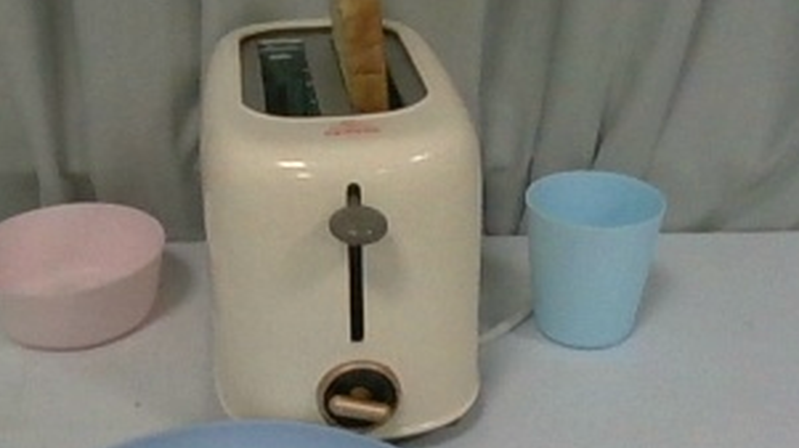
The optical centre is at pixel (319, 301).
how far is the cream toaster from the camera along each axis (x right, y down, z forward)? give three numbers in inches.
(0.4, -1.4, 17.5)
